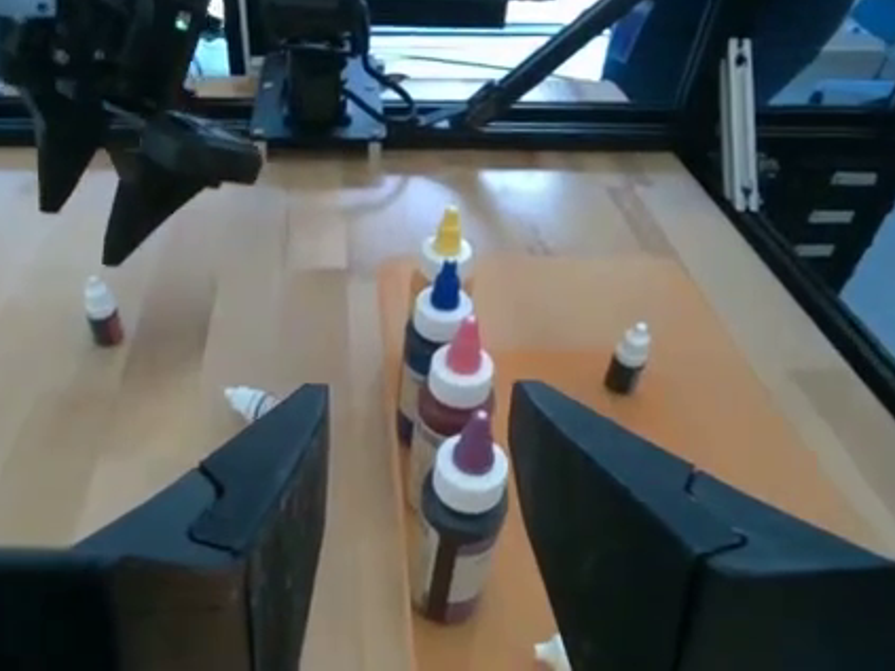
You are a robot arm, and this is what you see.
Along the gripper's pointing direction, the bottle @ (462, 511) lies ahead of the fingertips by 12 centimetres.
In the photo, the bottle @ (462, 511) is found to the right of the gripper.
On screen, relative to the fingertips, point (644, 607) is lower.
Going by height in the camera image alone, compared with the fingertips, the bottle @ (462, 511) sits lower.
